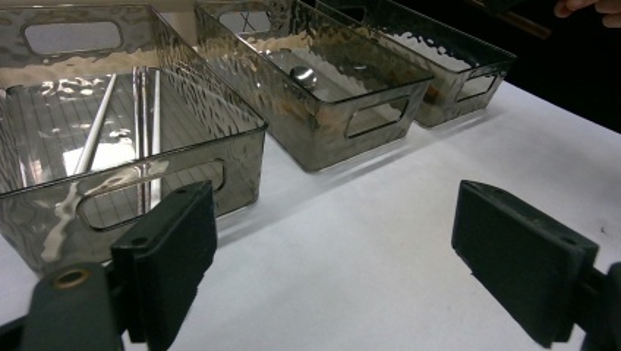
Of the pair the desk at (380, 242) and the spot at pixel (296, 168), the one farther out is the spot at pixel (296, 168).
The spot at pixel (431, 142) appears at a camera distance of 376 millimeters.
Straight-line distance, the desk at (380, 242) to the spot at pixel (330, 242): 41 millimeters.
